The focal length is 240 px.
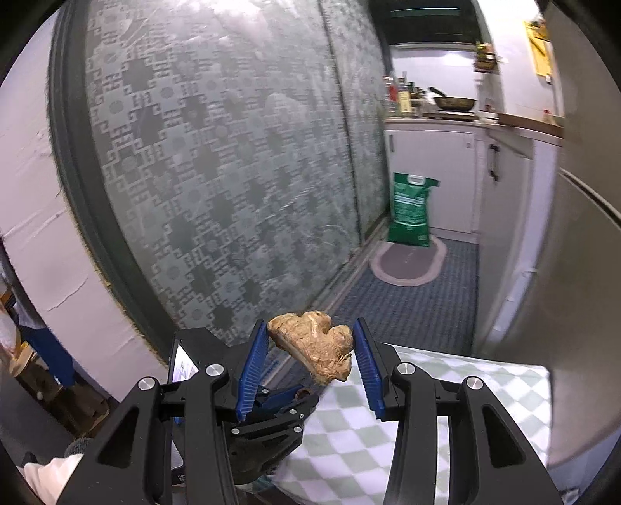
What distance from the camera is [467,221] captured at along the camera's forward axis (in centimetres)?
118.8

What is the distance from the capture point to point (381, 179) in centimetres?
139.1

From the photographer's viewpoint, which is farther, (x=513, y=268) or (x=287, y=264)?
(x=287, y=264)

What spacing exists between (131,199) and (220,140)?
0.235 meters

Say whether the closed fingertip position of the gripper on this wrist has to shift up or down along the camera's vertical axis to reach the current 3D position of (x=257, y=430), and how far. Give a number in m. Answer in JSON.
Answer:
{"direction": "down", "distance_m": 0.106}

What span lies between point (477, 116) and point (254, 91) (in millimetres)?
1145

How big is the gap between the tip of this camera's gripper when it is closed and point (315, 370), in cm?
3.0

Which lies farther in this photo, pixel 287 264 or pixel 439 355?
pixel 287 264

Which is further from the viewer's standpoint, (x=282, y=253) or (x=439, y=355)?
(x=282, y=253)

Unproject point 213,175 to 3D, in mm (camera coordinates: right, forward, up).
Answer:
(-211, 467, 188)

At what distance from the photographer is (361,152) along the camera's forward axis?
1.104 metres

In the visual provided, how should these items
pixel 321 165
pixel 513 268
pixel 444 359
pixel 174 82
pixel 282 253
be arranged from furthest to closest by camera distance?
pixel 321 165, pixel 282 253, pixel 513 268, pixel 174 82, pixel 444 359

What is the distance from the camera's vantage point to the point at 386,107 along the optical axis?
114.7 cm

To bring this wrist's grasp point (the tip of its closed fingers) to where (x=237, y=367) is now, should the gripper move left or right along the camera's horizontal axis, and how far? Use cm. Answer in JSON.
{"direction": "left", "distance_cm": 2.8}

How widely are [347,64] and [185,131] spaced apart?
3.108 ft

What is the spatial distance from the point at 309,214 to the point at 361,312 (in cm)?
48.0

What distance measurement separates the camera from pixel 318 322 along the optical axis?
12.1cm

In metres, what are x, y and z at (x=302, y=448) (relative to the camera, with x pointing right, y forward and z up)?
(-0.008, 0.201, -0.203)

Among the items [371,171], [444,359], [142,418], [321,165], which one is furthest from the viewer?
[371,171]

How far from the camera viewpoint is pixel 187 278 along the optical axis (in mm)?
464

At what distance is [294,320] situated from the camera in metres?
0.119

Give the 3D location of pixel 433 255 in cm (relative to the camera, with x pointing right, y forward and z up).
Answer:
(69.8, 121.6, 3.5)

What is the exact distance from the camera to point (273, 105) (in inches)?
21.70

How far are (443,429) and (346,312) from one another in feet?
2.670

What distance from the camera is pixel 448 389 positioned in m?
0.068

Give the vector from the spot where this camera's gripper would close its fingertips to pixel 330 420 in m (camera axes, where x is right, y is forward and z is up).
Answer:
(0.023, 0.101, -0.146)

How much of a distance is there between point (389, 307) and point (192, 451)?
1020 mm
